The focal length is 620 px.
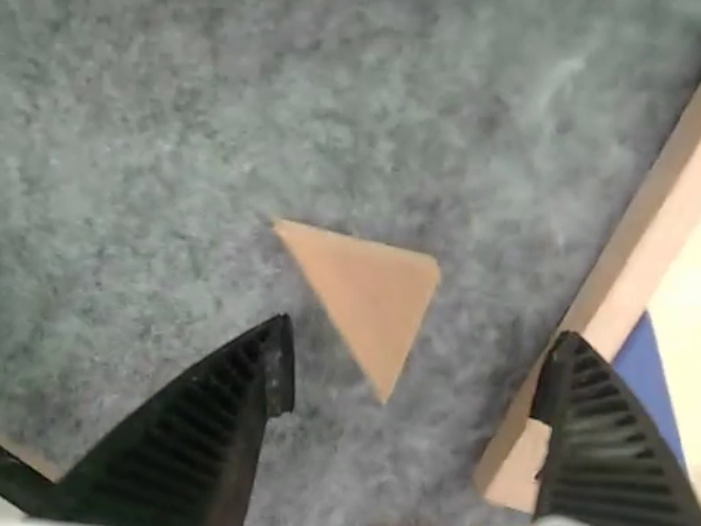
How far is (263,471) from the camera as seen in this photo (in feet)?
0.530

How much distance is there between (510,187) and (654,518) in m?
0.074

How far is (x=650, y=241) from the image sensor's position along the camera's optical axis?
0.445 feet

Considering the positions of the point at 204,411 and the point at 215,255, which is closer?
the point at 204,411

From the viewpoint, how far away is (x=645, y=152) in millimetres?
142

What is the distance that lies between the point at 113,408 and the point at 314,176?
0.237 ft

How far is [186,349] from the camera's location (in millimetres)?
143

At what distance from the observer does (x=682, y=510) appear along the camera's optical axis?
0.086m

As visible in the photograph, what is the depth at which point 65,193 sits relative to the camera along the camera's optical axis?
0.406 ft

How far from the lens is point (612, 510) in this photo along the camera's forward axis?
0.280 ft

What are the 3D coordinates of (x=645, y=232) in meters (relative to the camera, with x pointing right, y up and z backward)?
(0.062, 0.007, -0.135)

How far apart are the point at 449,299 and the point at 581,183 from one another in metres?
0.039

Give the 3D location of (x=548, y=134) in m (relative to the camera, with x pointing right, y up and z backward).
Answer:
(0.043, 0.028, -0.136)

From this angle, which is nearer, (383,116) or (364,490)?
(383,116)

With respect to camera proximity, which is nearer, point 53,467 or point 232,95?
point 232,95

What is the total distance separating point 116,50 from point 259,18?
28 mm

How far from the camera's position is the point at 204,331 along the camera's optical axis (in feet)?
0.466

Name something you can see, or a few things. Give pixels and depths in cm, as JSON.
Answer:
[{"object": "tan triangle", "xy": [362, 288], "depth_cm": 14.4}]
